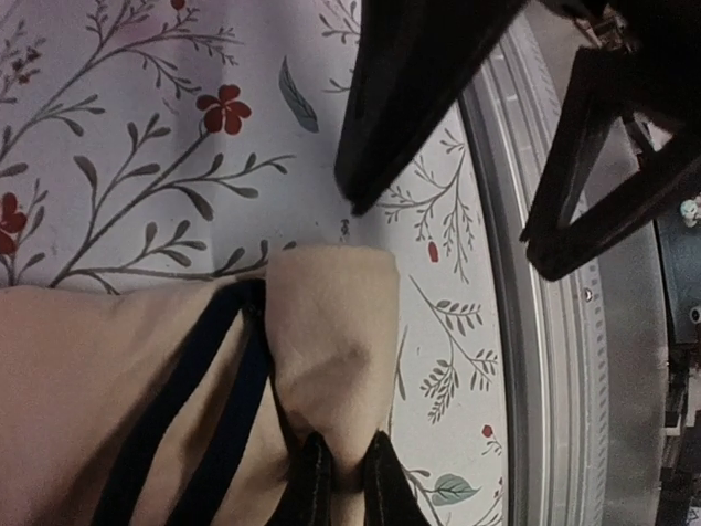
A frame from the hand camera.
Looking at this photo, is the surface at (85, 121) or the surface at (464, 199) farther from where the picture was taken? Reply in plain English.
Answer:
The surface at (464, 199) is the more distant one.
Which of the two, the surface at (654, 428) or the surface at (602, 360), is further from the camera? Reply in plain English.
Answer:
The surface at (654, 428) is the farther one.
How far off is the surface at (543, 249) from whoever took this picture? Reply in plain English.
Answer:
98mm.
How far from the camera would you say the surface at (327, 466) is? Reply in plain English.
Answer:
About 77mm.
Q: distance between the surface at (602, 360) and the surface at (654, 428)? Reply in plain English.
Answer:
~335mm
